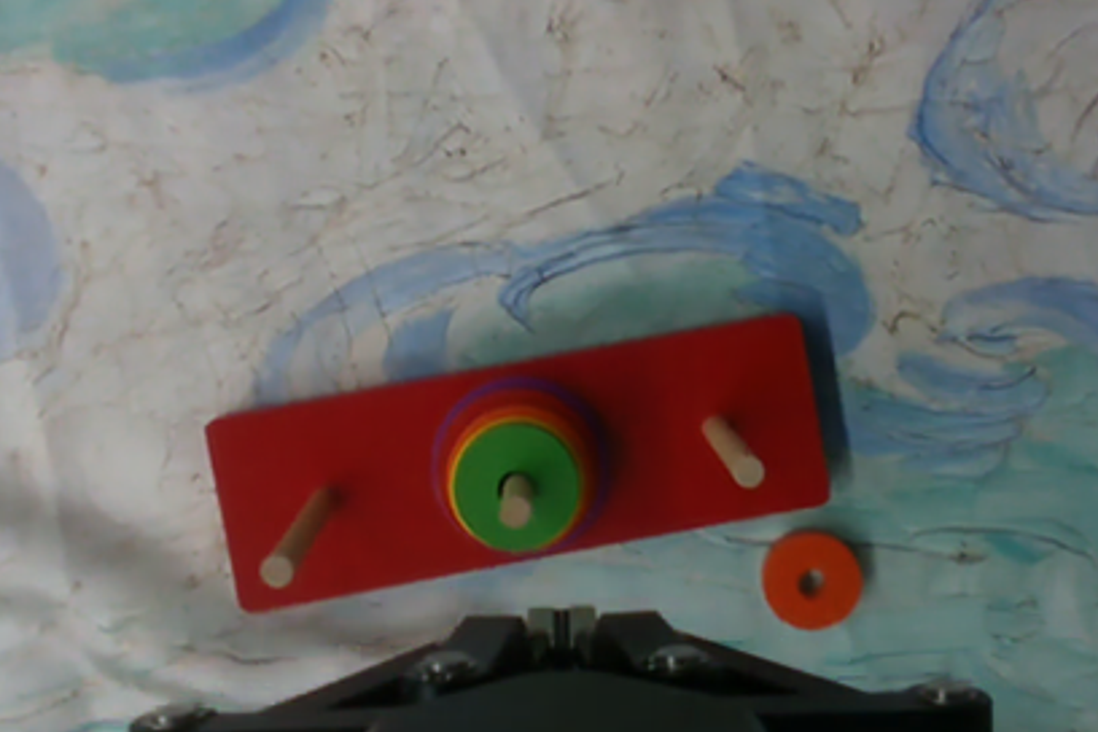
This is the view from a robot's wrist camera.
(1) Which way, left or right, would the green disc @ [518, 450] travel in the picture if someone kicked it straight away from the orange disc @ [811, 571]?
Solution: Left.
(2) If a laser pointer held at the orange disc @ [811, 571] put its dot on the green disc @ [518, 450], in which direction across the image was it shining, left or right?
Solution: Left.
